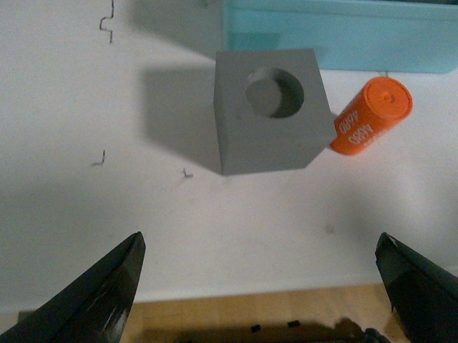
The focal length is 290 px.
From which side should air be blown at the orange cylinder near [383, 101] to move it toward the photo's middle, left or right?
right
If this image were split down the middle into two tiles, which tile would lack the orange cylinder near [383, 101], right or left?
left
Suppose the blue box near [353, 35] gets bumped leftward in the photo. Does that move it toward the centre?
yes
